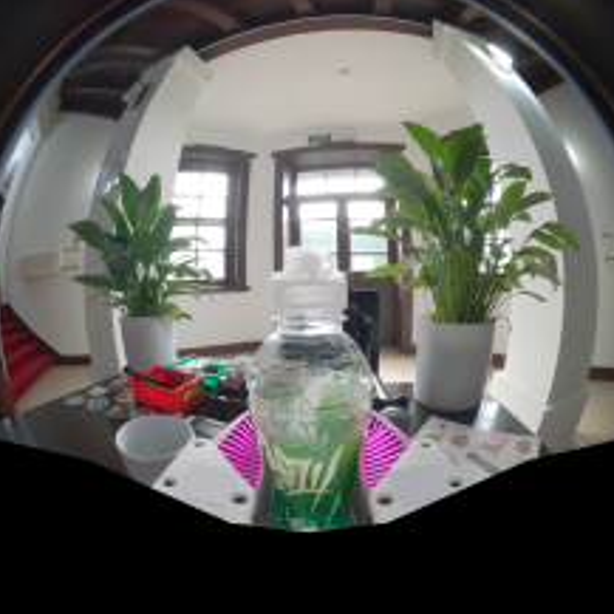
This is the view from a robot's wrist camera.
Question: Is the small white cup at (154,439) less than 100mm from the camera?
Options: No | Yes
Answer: No

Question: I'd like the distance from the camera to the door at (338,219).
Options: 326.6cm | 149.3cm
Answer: 326.6cm

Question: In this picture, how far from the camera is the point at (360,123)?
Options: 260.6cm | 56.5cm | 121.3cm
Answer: 260.6cm

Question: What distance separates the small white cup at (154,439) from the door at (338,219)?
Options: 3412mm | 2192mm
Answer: 3412mm

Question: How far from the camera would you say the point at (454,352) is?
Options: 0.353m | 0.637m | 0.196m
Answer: 0.353m

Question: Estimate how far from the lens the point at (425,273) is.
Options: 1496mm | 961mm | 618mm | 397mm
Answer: 397mm

